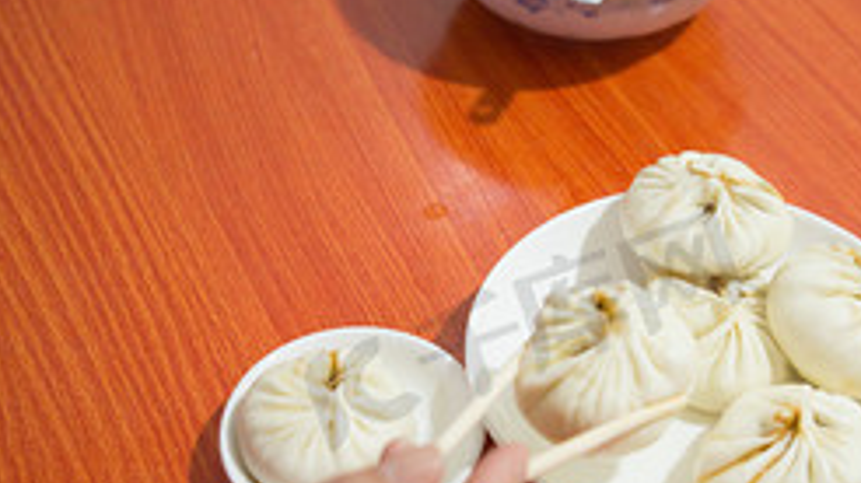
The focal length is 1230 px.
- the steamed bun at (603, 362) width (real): 76 millimeters
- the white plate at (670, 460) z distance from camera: 555 millimeters
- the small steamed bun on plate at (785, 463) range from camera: 505 millimeters
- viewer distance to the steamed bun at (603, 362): 510 millimeters
